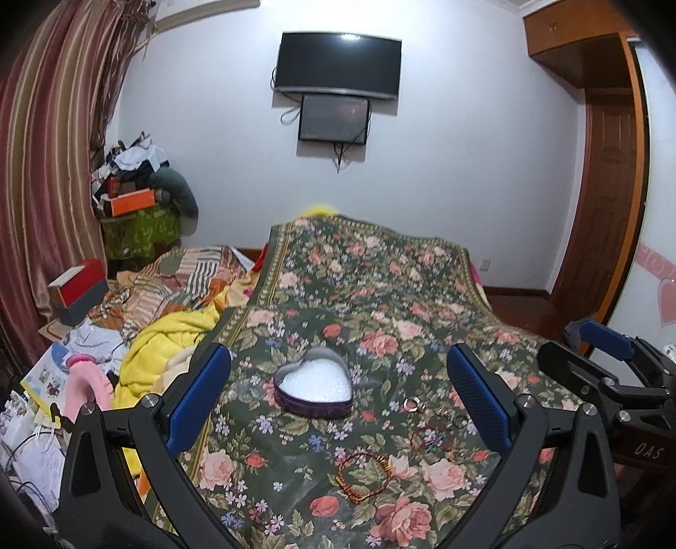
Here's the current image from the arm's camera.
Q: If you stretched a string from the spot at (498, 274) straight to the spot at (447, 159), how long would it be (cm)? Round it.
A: 101
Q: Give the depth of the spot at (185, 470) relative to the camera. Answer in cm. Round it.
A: 20
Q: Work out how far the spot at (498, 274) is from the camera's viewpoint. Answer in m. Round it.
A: 1.81
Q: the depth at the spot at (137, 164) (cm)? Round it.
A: 106
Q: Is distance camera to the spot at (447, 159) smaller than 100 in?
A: Yes.
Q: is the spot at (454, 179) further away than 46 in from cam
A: Yes.
